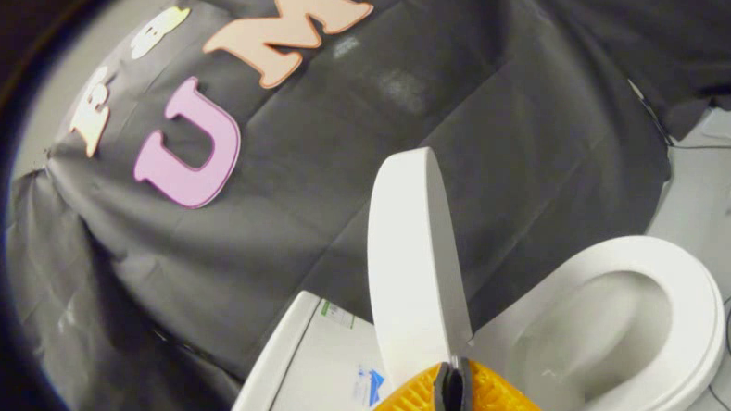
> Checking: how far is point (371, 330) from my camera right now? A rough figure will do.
~49 centimeters
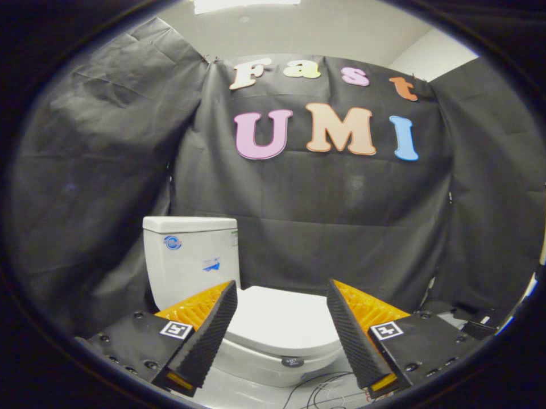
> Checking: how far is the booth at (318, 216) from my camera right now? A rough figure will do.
~82 centimeters
